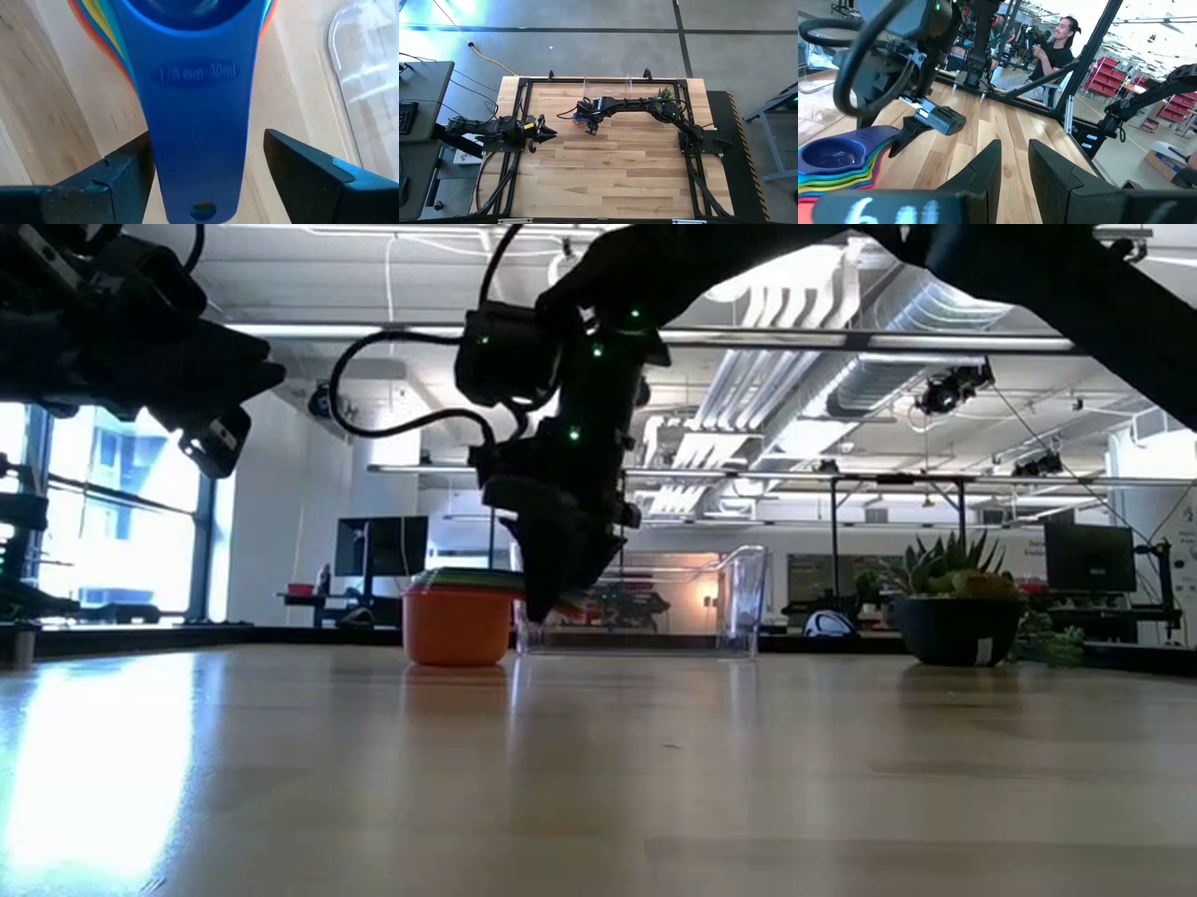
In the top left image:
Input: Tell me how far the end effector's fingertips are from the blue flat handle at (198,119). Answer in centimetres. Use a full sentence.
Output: The Euclidean distance from the gripper fingertips to the blue flat handle at (198,119) is 3.7 cm.
